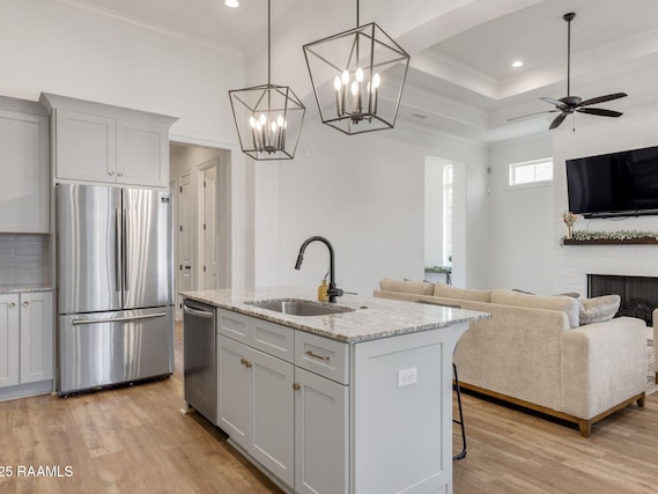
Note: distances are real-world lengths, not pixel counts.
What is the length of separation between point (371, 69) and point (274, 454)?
6.33 ft

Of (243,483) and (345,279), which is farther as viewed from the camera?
(345,279)

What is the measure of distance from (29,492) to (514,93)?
6.72 m

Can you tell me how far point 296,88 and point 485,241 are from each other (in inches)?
216

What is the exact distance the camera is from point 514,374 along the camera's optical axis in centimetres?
326

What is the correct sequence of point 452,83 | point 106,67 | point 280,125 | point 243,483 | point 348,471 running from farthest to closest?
point 452,83
point 106,67
point 280,125
point 243,483
point 348,471

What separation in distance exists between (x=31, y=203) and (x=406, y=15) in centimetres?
349

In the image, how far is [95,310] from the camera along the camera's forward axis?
388cm

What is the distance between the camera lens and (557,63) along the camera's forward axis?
5732 mm

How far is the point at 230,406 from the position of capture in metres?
2.70

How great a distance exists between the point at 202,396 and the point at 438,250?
7.51 meters

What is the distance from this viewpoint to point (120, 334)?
400 cm

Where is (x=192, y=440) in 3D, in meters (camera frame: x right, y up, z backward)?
(-0.88, -1.25, -2.89)

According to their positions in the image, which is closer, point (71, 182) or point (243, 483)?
point (243, 483)

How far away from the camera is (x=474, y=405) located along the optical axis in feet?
11.3

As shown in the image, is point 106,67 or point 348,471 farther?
point 106,67

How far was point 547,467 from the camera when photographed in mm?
2485

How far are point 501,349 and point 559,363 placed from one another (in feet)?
1.43

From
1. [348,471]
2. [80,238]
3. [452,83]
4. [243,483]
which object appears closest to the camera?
[348,471]

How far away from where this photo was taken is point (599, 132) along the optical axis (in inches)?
250

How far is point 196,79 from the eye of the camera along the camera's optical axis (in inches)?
198

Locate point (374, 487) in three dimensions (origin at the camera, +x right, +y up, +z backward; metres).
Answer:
(0.19, -1.01, -1.86)

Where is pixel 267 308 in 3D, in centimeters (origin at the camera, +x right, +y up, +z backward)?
(-40, -40, -293)
